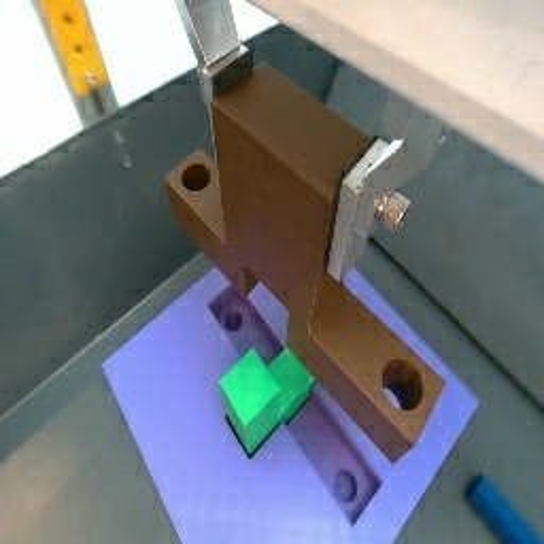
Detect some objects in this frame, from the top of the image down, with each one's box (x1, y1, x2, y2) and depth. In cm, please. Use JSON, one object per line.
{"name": "purple square board", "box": [104, 270, 478, 544], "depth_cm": 24.8}
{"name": "green block", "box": [268, 348, 314, 423], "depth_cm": 27.0}
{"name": "green block", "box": [219, 351, 280, 455], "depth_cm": 22.3}
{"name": "blue cylinder", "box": [468, 476, 544, 544], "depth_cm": 26.4}

